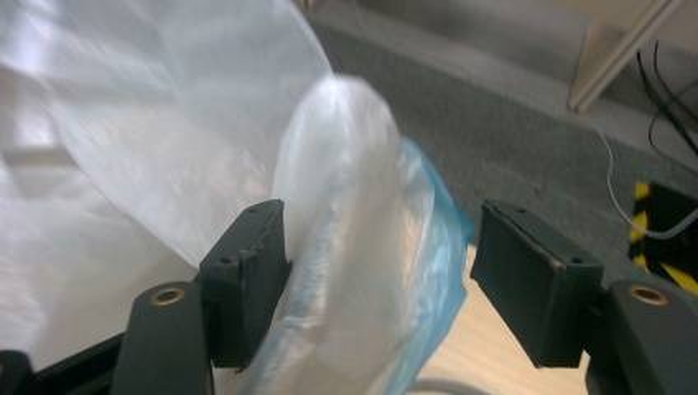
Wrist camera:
farther from camera (pixel <478, 311> vs pixel <496, 109>): pixel <496, 109>
lens-to-pixel <484, 320> distance: 0.32 metres
range pixel <496, 109> to pixel <484, 320>: 1.21 metres
pixel <677, 285> camera range: 1.05 metres
